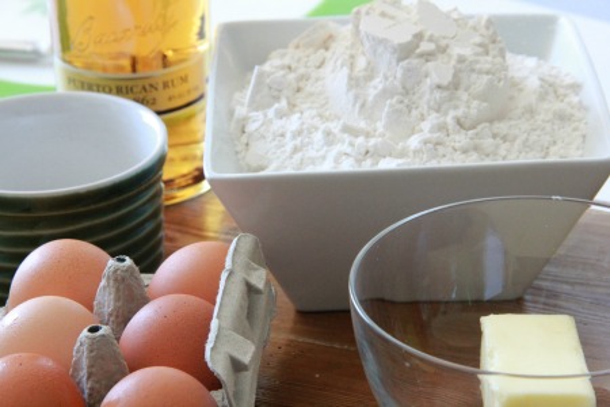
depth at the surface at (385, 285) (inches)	29.4
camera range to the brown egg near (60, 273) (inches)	29.5
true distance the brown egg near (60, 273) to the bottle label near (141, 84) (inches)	7.0
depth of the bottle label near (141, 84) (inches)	35.5
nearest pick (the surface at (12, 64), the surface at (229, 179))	surface at (229, 179)
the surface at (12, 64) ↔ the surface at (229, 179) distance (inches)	16.3
